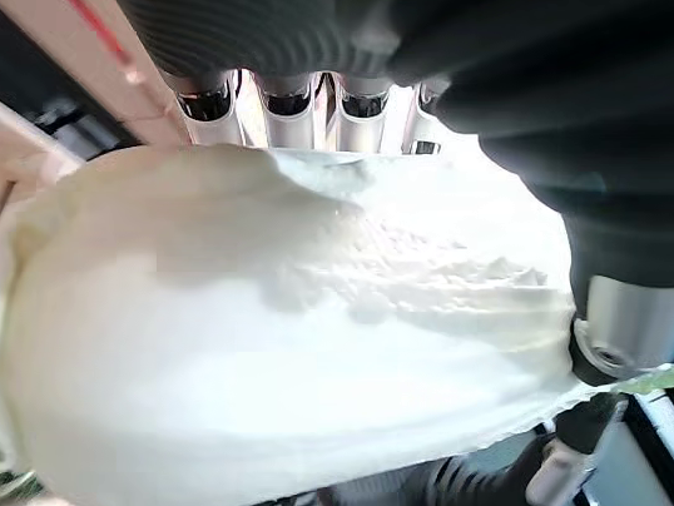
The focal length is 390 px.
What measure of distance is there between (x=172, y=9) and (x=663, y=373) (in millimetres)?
152

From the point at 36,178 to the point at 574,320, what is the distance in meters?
0.47

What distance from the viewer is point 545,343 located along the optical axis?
3.94 inches

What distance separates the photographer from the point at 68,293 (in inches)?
3.39

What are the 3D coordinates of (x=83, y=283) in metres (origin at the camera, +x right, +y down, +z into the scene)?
(-0.057, 0.007, 0.087)

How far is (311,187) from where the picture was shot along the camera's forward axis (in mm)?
105

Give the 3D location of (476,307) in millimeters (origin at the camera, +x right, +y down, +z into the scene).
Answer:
(34, 14, 97)

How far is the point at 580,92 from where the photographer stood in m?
0.05

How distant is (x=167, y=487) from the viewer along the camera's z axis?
0.08 metres

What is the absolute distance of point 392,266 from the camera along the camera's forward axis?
0.318 ft

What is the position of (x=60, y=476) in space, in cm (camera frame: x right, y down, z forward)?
(-6.0, 4.9, 8.1)

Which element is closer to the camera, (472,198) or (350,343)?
(350,343)

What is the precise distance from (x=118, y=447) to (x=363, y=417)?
0.05 metres

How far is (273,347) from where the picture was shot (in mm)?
87

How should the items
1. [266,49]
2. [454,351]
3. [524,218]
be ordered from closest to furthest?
[266,49] → [454,351] → [524,218]

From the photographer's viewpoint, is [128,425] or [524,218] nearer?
[128,425]

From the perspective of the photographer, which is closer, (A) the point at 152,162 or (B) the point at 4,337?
(B) the point at 4,337

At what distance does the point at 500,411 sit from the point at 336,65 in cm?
8.8

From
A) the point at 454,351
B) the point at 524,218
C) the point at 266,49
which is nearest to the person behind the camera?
the point at 266,49

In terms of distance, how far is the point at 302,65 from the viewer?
0.258 feet

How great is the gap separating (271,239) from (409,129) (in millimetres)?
63

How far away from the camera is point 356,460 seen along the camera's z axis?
0.289 ft

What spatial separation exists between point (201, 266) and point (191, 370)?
0.078ft
